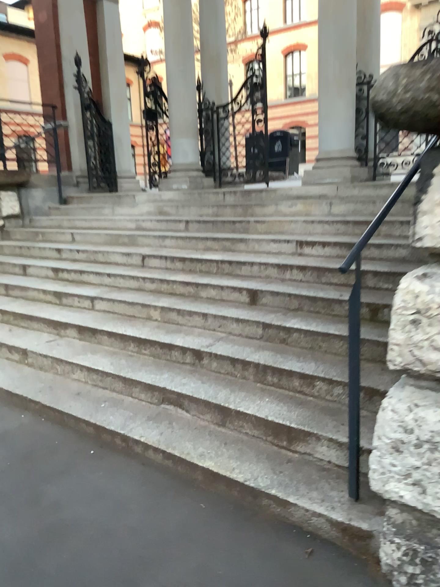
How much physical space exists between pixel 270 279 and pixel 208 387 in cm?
114

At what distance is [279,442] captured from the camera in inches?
96.4

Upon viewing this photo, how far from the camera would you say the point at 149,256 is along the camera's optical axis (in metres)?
4.70

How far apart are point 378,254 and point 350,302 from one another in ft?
4.59

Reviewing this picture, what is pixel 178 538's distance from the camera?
202cm

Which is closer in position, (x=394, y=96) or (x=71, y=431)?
(x=394, y=96)

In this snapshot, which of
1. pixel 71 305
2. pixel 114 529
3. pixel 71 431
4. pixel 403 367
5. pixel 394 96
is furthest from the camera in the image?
pixel 71 305

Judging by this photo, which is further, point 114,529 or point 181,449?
point 181,449

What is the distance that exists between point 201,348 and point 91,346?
94cm

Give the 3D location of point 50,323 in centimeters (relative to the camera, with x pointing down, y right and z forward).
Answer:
(31, -144, 418)

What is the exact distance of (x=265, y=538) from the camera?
2.03 meters

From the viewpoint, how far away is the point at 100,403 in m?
3.05

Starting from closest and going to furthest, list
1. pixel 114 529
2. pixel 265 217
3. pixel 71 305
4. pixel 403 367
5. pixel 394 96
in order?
1. pixel 394 96
2. pixel 403 367
3. pixel 114 529
4. pixel 71 305
5. pixel 265 217

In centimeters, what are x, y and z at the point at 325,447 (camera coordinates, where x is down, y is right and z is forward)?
(76, 51, 234)

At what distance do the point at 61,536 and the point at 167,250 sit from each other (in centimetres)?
297

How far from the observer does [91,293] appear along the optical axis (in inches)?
172

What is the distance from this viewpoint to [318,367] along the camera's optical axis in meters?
2.76

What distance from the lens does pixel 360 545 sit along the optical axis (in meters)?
1.89

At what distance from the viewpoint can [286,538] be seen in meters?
2.03

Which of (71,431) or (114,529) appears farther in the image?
(71,431)

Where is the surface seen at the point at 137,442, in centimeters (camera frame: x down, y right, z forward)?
(83, -44, 263)

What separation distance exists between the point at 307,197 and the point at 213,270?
1.50 meters

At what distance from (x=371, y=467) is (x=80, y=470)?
4.88 ft
